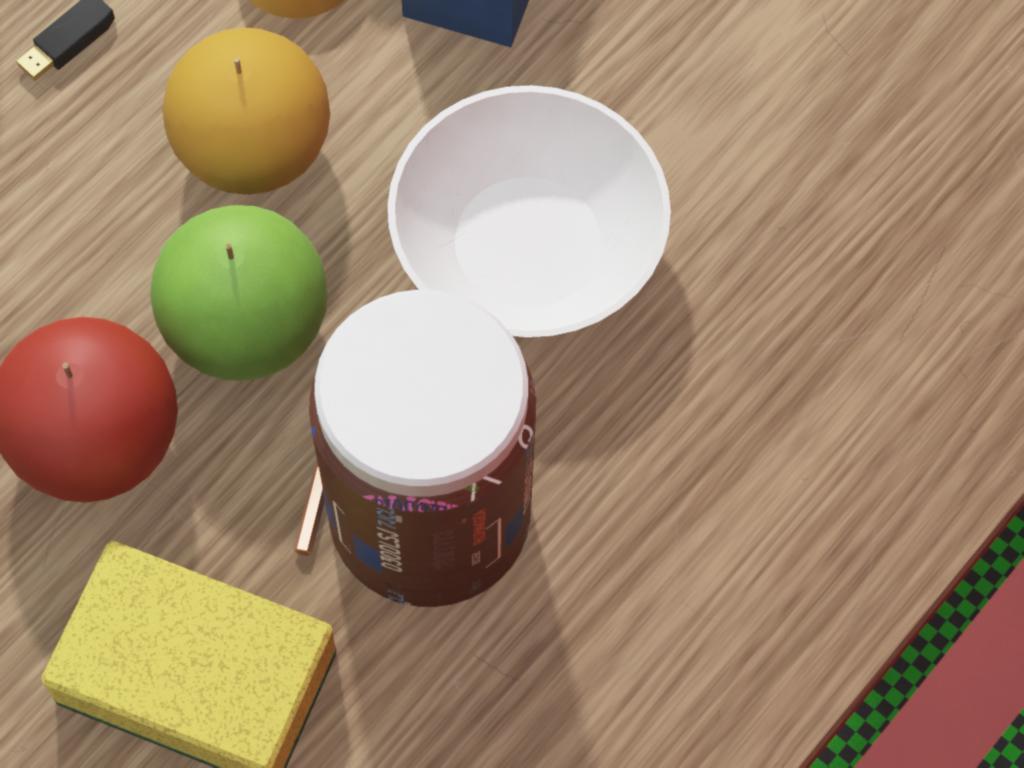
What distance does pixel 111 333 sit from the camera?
0.937m

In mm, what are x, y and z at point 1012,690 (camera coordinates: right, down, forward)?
(109, 67, 497)

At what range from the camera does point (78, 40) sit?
1053 millimetres

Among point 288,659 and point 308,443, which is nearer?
point 288,659

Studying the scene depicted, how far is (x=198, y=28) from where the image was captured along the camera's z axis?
3.503ft

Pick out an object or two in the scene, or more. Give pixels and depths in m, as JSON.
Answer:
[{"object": "jar", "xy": [425, 446], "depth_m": 0.833}, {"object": "sponge", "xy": [189, 662], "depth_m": 0.912}]

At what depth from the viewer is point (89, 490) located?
0.933 metres

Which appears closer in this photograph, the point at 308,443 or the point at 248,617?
the point at 248,617

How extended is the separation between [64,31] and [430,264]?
8.27 inches

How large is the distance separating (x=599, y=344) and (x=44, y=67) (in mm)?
288

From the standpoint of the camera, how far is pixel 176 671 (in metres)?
0.910

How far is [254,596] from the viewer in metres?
0.924

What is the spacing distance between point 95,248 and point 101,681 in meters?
0.214

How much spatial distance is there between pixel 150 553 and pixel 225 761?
105mm

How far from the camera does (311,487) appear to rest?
0.972m

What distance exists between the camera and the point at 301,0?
1.057m

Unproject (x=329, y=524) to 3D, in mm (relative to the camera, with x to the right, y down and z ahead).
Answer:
(-76, 59, 950)
